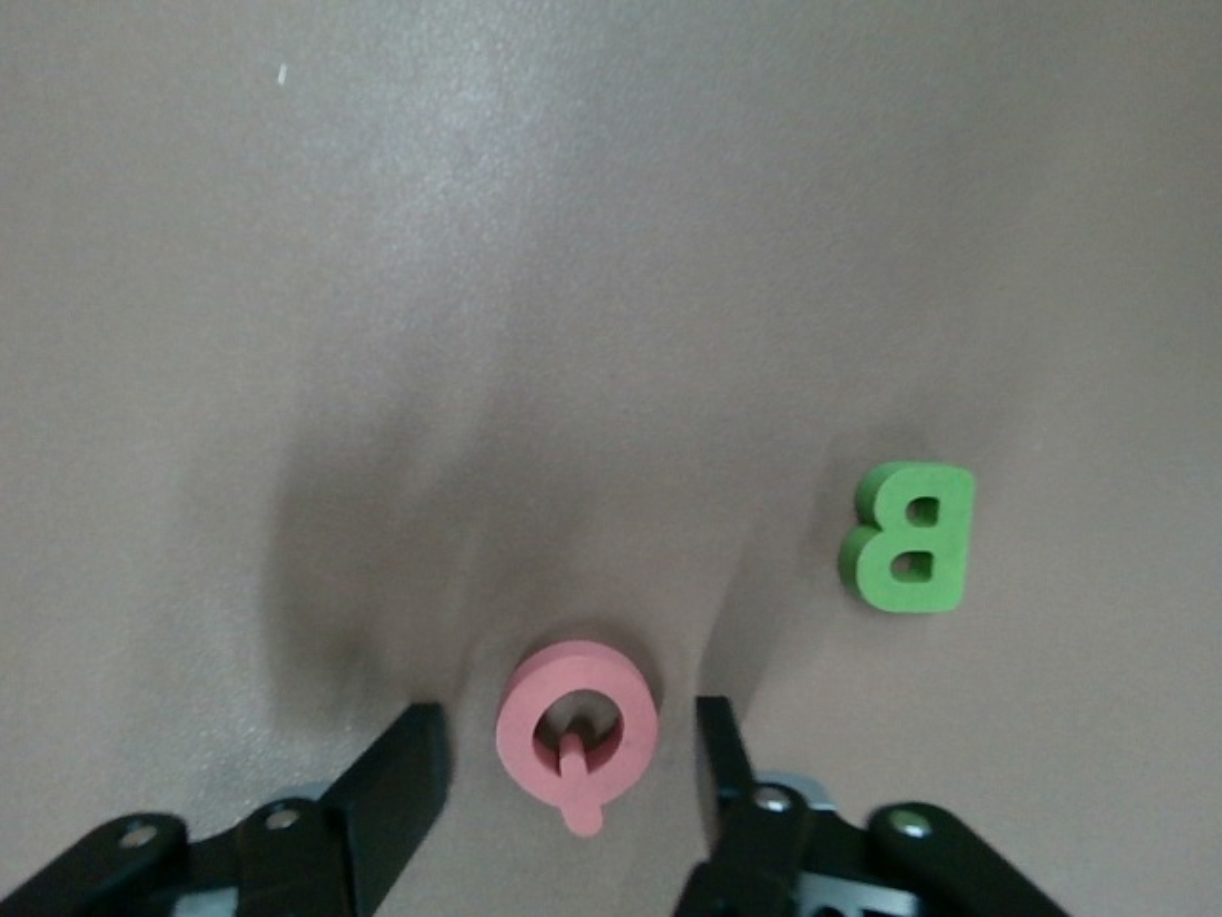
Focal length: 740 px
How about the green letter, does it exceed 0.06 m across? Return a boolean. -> false
